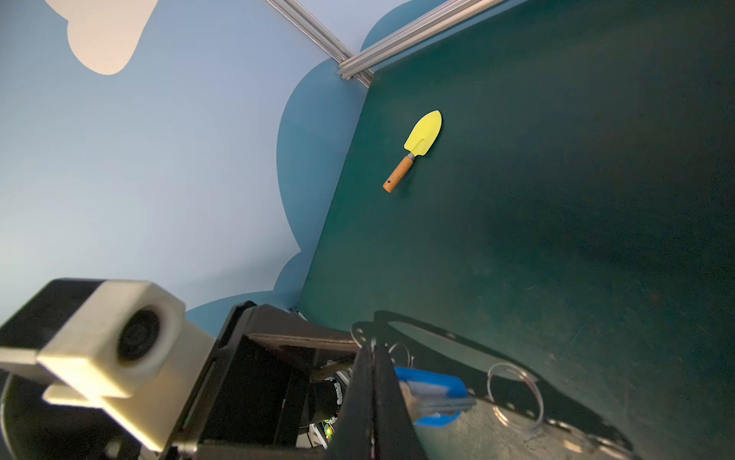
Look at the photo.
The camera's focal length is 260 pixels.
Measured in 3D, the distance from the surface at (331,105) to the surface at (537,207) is 629 mm.
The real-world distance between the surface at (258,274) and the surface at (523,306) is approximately 633 mm.
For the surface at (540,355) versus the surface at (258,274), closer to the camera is the surface at (540,355).
